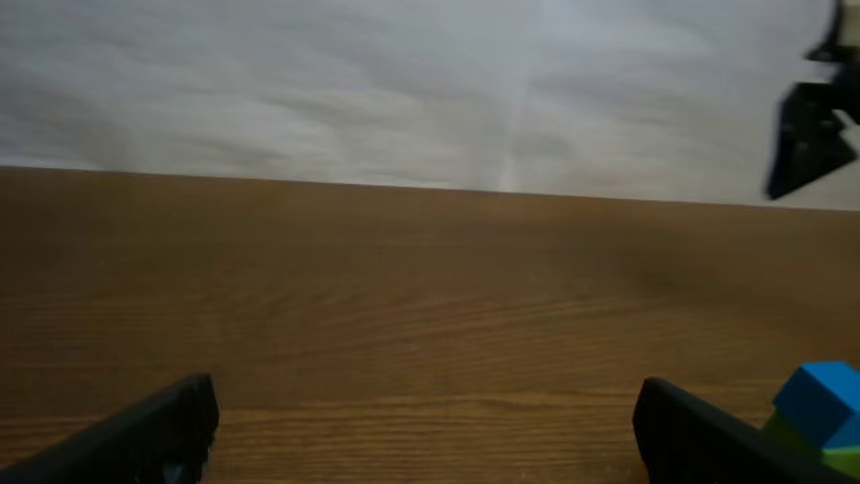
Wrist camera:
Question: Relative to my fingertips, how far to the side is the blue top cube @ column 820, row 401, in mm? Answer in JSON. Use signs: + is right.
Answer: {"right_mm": 192}

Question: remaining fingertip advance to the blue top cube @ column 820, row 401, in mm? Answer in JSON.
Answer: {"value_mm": 99}

